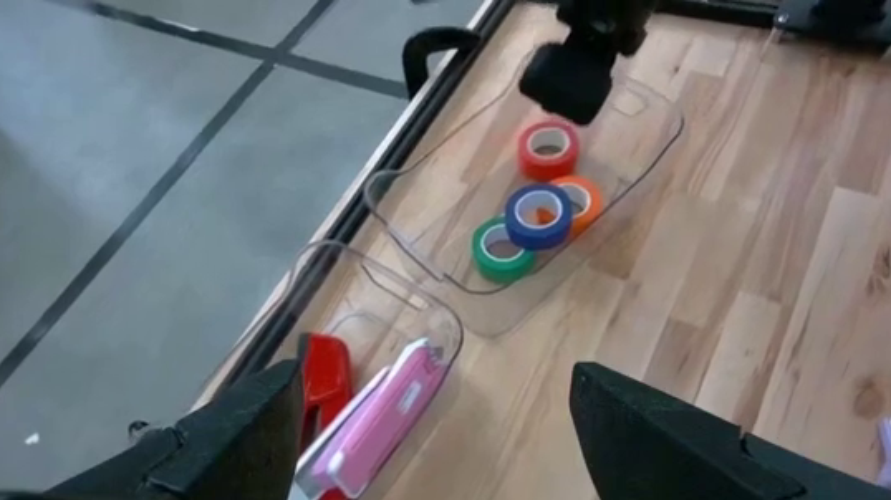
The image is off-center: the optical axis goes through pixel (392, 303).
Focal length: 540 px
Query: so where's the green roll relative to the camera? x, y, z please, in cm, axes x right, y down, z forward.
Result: 10.8, -3.0, 51.0
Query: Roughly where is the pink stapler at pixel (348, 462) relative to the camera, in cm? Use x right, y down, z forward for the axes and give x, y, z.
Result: -2.8, 10.7, 35.8
